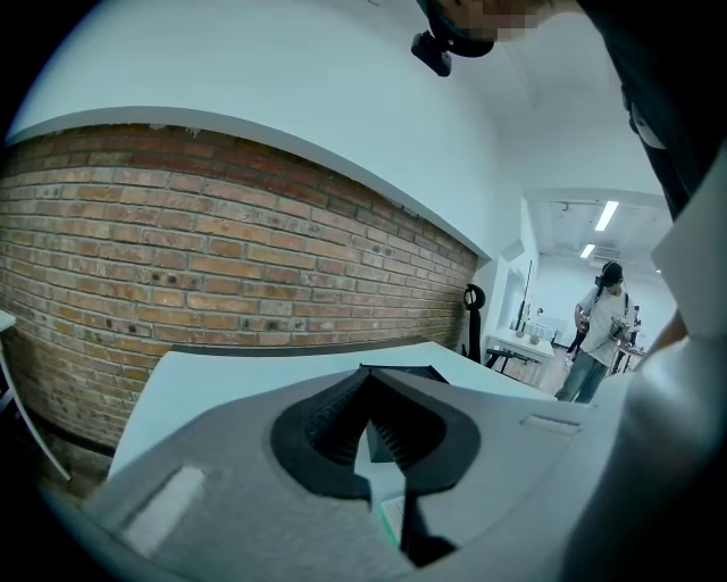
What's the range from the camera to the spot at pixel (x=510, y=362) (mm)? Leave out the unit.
2341
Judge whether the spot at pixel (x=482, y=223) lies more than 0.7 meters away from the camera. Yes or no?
yes
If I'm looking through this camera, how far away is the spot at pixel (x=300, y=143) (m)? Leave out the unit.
0.389
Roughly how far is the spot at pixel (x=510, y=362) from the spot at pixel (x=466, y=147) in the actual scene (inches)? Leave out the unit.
130.3
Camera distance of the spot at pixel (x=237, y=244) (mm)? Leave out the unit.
449
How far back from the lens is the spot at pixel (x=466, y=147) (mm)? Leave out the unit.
814
